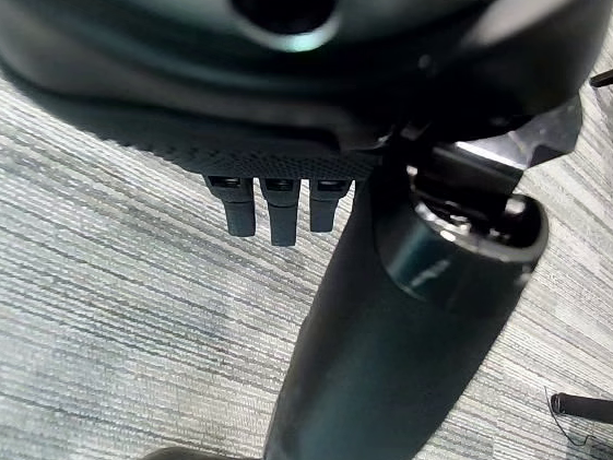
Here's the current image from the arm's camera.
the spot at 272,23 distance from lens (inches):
1.7
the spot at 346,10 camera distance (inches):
1.6
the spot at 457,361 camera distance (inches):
2.1
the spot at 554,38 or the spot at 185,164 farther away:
spot at 185,164
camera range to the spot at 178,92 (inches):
1.9
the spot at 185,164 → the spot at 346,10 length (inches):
1.9
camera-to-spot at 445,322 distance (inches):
2.0
